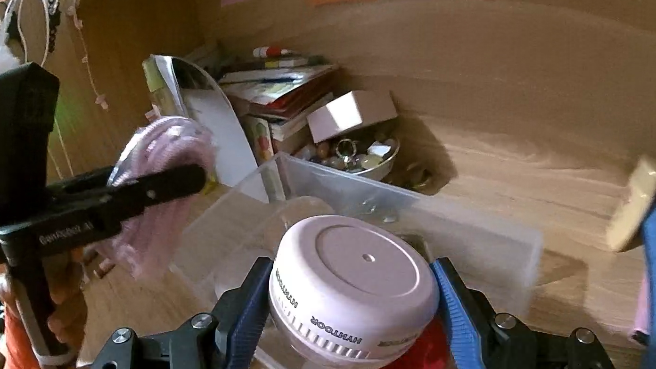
[request] Tell me which of the small box near (x=351, y=114) and the round pink device marked HYNTOOR near (x=351, y=282) sits nearer to the lens.
[reply] the round pink device marked HYNTOOR
[request] How wide is the small box near (x=351, y=114), so I know how far to open the claw? No need to be exact.
[reply] 37 millimeters
[request] How long is the small box near (x=351, y=114) physically? No need to be exact.
[reply] 99 millimeters
